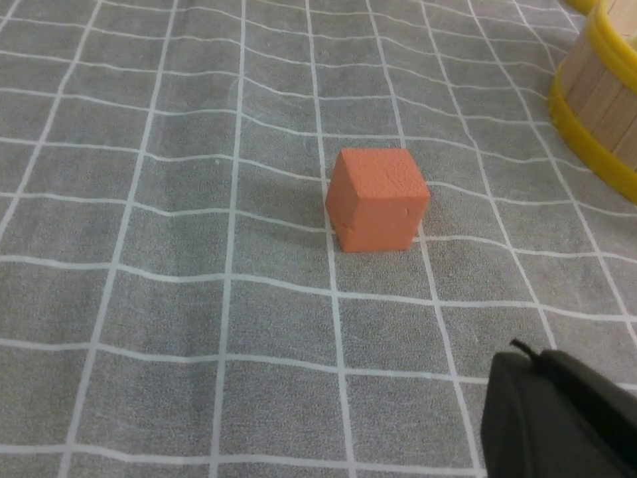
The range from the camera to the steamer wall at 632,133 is 35.3 cm.
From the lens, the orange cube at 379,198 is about 26.6 cm away.
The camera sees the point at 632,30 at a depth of 46.5 cm.
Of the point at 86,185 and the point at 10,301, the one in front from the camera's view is the point at 10,301.
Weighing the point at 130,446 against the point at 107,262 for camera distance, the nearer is the point at 130,446.
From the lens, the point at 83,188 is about 27.7 cm away.
